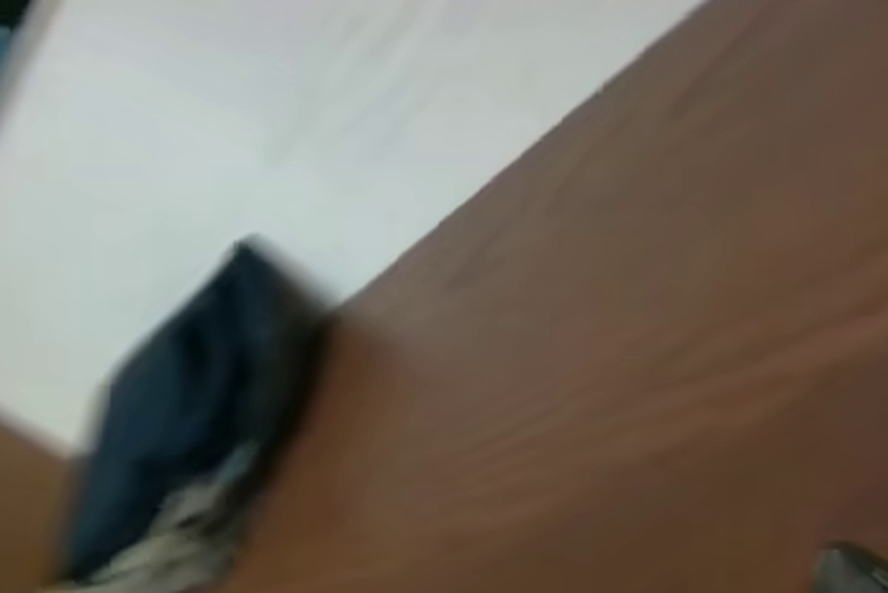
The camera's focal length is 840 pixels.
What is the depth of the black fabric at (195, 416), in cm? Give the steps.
Physical size ≈ 26.9 cm
Edges: (133, 543), (271, 265)
Size in the image = √((271 − 133)² + (543 − 265)²) = 310 px
Distance = focal length × physical size ÷ size in the image = 840 × 26.9 ÷ 310 = 72.9 cm
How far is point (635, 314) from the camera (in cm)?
39.9
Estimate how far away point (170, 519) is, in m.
0.674
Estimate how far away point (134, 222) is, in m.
0.781
